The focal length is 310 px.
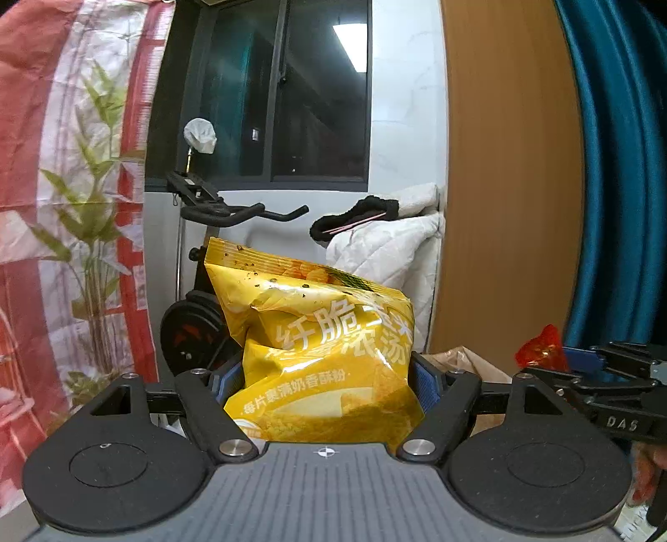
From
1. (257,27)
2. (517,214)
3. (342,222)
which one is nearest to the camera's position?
(517,214)

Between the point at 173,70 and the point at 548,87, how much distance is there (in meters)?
1.761

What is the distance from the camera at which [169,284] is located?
1.412 m

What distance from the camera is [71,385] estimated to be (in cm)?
62.0

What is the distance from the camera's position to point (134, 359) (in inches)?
34.15

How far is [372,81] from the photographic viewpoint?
1096 mm

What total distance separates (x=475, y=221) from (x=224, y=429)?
606 millimetres

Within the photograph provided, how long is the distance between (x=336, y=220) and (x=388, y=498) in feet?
3.235

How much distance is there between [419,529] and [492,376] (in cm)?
34.7

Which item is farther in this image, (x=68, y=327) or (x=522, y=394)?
(x=68, y=327)

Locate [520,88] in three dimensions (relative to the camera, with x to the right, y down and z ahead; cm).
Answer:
(40.5, -41.0, 46.9)

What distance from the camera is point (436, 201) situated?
854 millimetres

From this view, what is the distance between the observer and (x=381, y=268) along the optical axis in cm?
76.6

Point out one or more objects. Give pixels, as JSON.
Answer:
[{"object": "teal curtain", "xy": [617, 166]}, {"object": "yellow chip bag", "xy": [320, 354]}]

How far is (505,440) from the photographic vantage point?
56 millimetres

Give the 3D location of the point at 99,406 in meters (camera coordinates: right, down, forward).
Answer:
(-0.068, 0.036, 0.068)

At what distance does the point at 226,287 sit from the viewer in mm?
118
